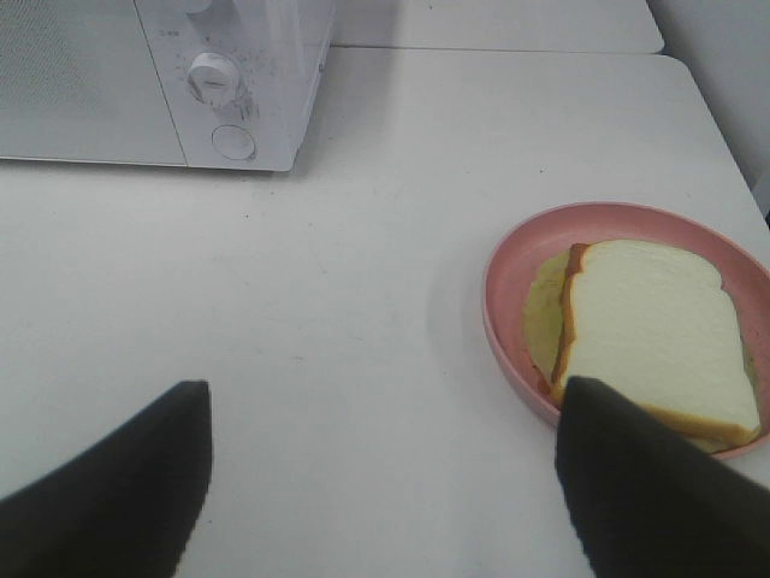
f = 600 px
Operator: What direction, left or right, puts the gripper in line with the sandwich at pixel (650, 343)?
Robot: Right, no doubt.
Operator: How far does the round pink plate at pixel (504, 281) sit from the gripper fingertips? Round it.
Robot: About 33 centimeters from the round pink plate at pixel (504, 281).
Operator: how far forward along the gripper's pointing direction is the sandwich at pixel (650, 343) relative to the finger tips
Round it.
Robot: Approximately 22 centimeters.
